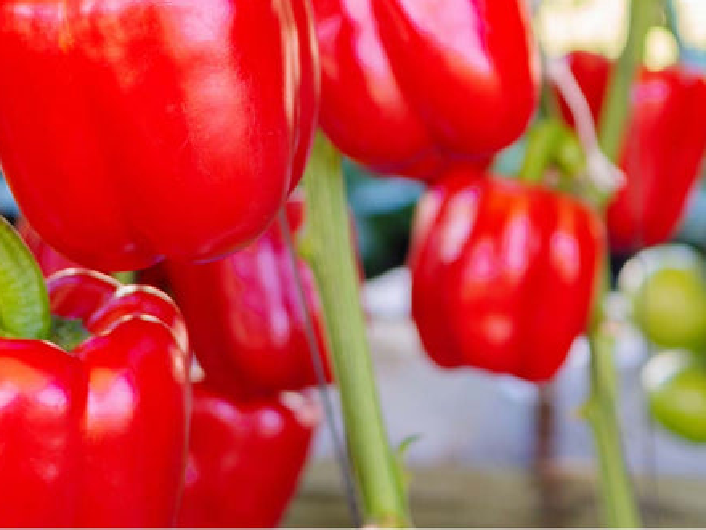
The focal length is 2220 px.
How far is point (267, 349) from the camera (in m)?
0.741
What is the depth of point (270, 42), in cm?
53.3
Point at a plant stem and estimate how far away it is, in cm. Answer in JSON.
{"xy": [348, 339], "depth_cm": 61.4}
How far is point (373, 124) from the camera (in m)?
0.656
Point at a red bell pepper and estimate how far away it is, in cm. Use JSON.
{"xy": [146, 82], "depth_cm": 52.4}
